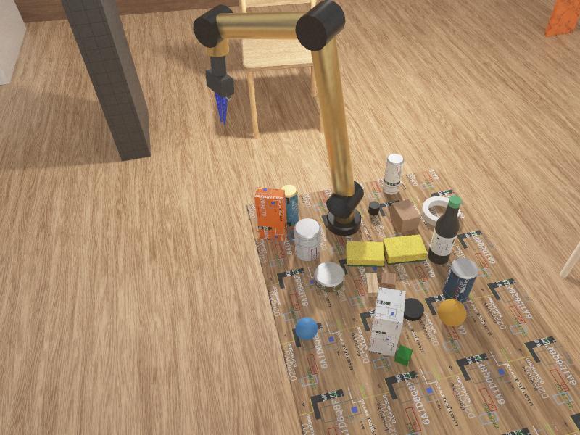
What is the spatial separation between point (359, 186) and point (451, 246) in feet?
0.989

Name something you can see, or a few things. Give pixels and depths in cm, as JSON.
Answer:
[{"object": "can", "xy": [291, 204], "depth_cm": 140.9}, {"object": "bottle", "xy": [445, 233], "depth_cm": 126.7}, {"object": "block", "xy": [372, 284], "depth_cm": 130.4}]

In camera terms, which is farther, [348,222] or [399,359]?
[348,222]

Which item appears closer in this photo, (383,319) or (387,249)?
(383,319)

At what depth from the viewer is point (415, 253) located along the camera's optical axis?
4.426ft

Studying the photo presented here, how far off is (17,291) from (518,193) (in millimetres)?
2387

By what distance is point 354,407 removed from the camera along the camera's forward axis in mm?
1099

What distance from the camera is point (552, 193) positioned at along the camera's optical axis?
7.806 feet

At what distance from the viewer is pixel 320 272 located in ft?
4.323

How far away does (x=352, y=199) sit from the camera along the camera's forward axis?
1363 mm

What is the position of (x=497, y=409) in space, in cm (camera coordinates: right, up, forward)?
(46.9, -43.3, 108.4)

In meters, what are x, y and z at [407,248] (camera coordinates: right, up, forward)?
(0.332, -0.087, 1.363)

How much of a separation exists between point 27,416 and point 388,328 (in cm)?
139.9

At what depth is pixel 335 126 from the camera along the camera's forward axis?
3.952 feet

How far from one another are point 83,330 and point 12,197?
0.997m

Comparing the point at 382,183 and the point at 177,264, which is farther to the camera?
the point at 177,264

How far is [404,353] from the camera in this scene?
1.150 m

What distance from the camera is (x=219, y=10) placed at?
4.059 ft
